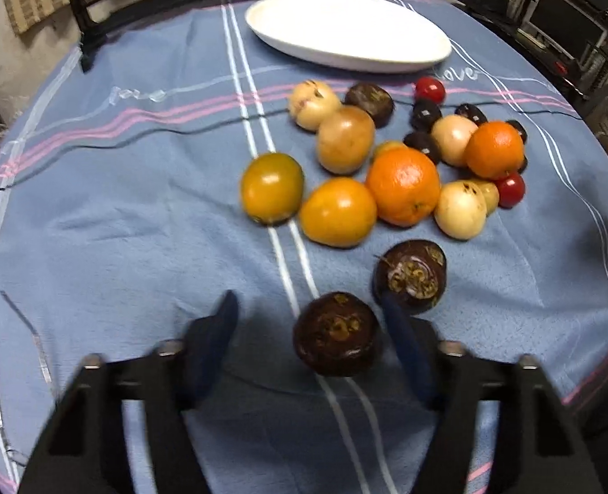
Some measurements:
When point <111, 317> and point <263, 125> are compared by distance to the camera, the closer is point <111, 317>.
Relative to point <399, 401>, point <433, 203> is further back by 1.0 inches.
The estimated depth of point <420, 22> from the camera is 10.6 inches.
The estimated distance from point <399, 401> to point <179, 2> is 22.8 inches.
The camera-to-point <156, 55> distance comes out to 9.8 inches.
